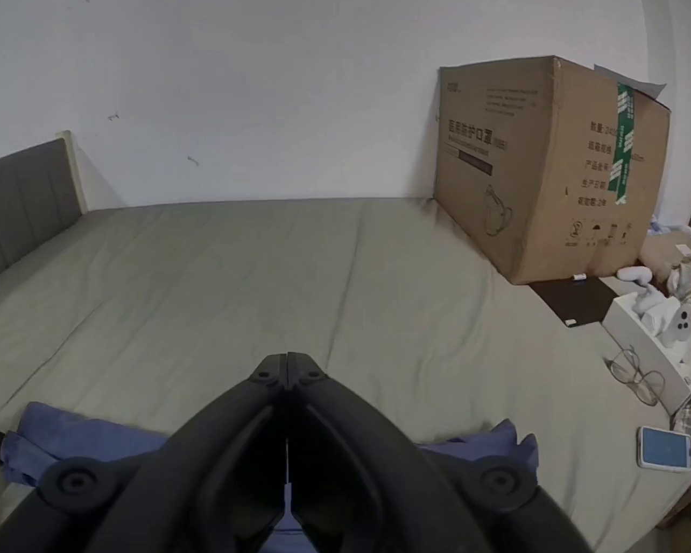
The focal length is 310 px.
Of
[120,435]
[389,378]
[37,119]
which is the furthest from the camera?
[37,119]

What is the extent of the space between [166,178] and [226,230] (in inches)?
17.76

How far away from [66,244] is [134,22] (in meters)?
0.866

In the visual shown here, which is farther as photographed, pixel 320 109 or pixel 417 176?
pixel 417 176

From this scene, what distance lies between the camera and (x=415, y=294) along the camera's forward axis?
0.618 meters

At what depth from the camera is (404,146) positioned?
1054mm

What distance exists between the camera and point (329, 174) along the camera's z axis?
3.542ft

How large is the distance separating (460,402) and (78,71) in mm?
1571

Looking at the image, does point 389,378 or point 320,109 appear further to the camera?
point 320,109

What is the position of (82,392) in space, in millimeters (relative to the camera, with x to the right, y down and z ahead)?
(-387, 202, 331)

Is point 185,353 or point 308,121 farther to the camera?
point 308,121

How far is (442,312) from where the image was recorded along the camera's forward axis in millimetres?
571

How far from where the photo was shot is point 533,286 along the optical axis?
65.2 centimetres

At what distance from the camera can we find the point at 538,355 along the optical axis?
475 millimetres

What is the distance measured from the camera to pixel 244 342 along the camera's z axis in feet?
1.577

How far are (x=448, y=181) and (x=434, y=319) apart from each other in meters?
0.632

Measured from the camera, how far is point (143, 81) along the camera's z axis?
779 mm

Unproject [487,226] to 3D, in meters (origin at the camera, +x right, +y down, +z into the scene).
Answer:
(0.387, -0.120, 0.773)

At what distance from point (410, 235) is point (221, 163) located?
2.363ft

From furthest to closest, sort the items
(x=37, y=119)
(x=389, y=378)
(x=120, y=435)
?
1. (x=37, y=119)
2. (x=389, y=378)
3. (x=120, y=435)

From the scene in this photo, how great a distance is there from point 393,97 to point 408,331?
2.743 feet

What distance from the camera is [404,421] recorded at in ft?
1.253

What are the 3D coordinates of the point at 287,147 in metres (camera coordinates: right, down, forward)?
(-0.200, -0.458, 1.006)
